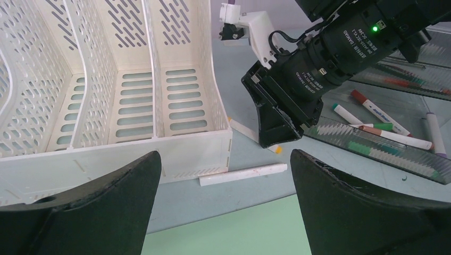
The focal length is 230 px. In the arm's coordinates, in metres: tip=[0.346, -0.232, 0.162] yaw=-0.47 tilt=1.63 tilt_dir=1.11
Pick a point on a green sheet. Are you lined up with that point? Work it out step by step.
Green sheet: at (262, 229)
Where the gripper would land if lowered vertically: (216, 234)
Error right in the image: about 0.054 m
Error up in the image: about 0.006 m
Image right, in the arm's axes = (cos(yaw), sin(yaw)) = (cos(-0.47), sin(-0.47)) = (0.892, -0.453)
Image up, in the arm's axes = (-sin(yaw), cos(yaw)) = (0.453, 0.892)
Move = error right * image right + error up * image up = 0.054 * (0.892, -0.453) + 0.006 * (0.453, 0.892) = (0.051, -0.019) m
Goal = tip + move = (0.346, -0.232) + (0.051, -0.019) = (0.397, -0.251) m
Distance to move = sqrt(0.051^2 + (-0.019)^2) = 0.054 m
Lined up (within 0.02 m)? 0.054 >= 0.02, so no
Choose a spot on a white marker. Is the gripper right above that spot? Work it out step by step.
White marker: at (345, 114)
Where the gripper would land if lowered vertically: (216, 234)
Error right in the image: about 0.211 m
Error up in the image: about 0.191 m
Image right, in the arm's axes = (cos(yaw), sin(yaw)) = (cos(-0.47), sin(-0.47)) = (0.892, -0.453)
Image up, in the arm's axes = (-sin(yaw), cos(yaw)) = (0.453, 0.892)
Move = error right * image right + error up * image up = 0.211 * (0.892, -0.453) + 0.191 * (0.453, 0.892) = (0.275, 0.075) m
Goal = tip + move = (0.346, -0.232) + (0.275, 0.075) = (0.621, -0.157) m
Distance to move = sqrt(0.275^2 + 0.075^2) = 0.285 m
Lined up (within 0.02 m)? 0.285 >= 0.02, so no
